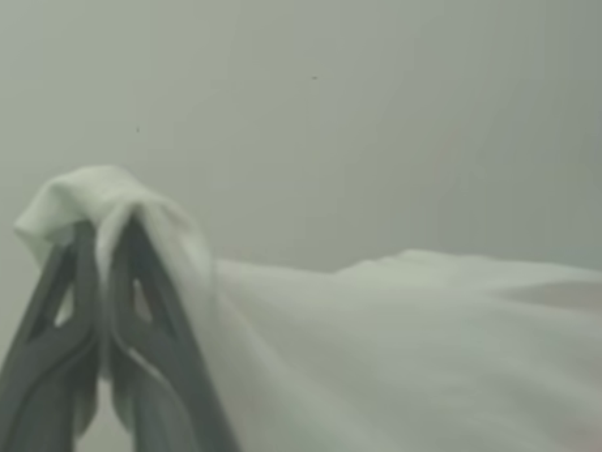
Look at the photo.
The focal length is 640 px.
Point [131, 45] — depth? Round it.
Looks like 48 centimeters.
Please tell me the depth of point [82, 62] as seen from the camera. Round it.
I'd estimate 47 centimeters.
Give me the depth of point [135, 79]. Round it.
Depth: 49 centimeters.
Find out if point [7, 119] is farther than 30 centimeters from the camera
Yes.
